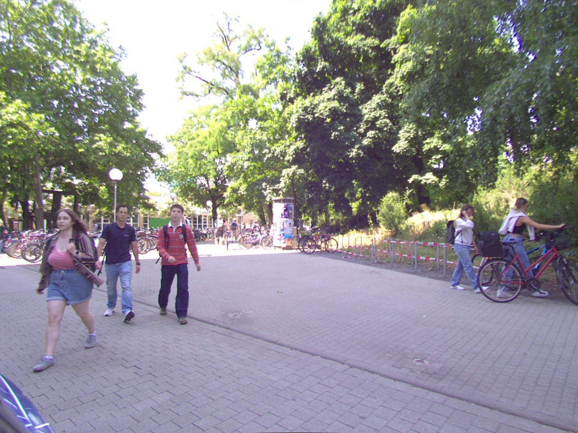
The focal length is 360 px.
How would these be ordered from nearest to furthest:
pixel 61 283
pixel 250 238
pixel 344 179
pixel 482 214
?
1. pixel 61 283
2. pixel 482 214
3. pixel 250 238
4. pixel 344 179

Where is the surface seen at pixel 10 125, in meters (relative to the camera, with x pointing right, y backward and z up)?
(-18.01, -23.84, 5.72)

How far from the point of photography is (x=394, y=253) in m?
12.3

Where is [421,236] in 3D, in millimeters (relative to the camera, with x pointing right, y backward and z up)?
(4919, -13254, -704)

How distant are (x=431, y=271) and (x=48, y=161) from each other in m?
29.7

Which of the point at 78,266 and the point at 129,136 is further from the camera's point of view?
the point at 129,136

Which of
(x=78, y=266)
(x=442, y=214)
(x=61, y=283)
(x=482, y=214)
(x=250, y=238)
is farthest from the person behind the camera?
(x=250, y=238)

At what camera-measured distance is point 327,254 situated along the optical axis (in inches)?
594

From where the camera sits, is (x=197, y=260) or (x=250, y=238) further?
(x=250, y=238)

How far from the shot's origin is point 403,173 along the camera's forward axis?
772 inches

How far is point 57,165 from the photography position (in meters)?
27.6

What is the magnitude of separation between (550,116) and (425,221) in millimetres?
8660

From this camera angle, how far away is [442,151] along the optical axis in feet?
49.8

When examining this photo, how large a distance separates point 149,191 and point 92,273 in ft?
123

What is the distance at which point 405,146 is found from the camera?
1608 cm

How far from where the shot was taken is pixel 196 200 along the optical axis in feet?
166

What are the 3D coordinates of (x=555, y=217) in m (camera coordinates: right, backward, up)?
(6.99, -9.26, -0.01)

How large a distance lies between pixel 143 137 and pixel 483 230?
89.0 ft

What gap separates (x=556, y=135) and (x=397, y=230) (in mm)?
8595

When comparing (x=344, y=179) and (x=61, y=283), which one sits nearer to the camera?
(x=61, y=283)

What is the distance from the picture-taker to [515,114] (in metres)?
5.45

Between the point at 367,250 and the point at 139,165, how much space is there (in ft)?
55.3

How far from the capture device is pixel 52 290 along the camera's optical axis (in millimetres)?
8218
